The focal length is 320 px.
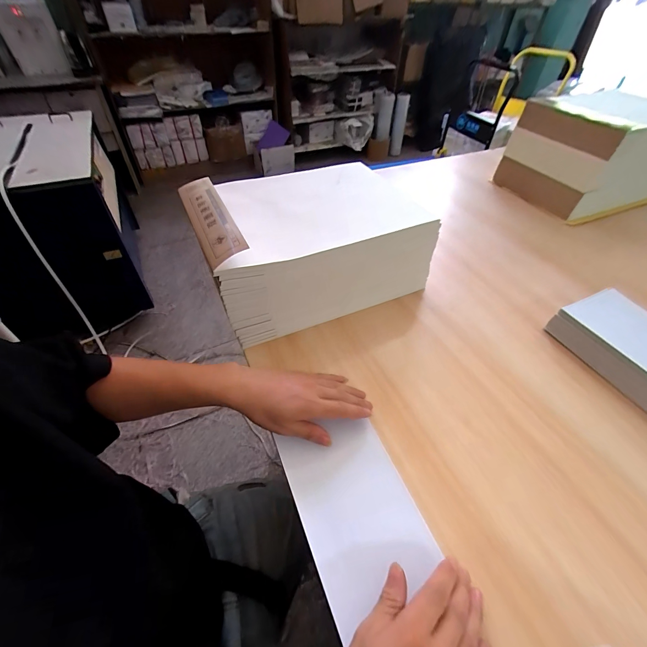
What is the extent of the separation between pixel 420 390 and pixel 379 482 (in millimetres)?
155

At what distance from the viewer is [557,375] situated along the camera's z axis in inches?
20.00

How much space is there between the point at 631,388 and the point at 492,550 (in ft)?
1.146

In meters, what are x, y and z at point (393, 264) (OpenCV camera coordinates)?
(0.120, -0.101, 0.549)

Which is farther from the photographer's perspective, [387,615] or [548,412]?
[548,412]

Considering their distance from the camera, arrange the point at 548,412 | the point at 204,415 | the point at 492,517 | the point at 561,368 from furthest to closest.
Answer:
the point at 204,415 > the point at 561,368 > the point at 548,412 > the point at 492,517

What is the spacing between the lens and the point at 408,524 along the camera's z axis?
1.141 ft

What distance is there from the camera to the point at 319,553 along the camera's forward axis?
333mm

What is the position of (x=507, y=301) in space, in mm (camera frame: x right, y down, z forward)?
(350, -42, 603)

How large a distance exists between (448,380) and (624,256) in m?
0.616

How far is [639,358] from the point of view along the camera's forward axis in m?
0.480

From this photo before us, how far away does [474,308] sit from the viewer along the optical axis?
1.931 feet

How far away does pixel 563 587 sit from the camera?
31.8 centimetres

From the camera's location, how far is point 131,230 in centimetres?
206.7

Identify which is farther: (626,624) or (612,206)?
(612,206)

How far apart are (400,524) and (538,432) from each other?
25.1cm

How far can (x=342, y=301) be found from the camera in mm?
554

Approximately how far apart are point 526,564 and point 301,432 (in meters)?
0.274

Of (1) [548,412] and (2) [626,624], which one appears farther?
(1) [548,412]

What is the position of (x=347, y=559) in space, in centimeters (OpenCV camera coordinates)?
(2.5, 24.5, 32.9)

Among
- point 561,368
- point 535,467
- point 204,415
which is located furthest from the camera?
point 204,415

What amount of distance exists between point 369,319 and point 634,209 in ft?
2.751

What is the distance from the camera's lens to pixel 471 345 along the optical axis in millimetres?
540
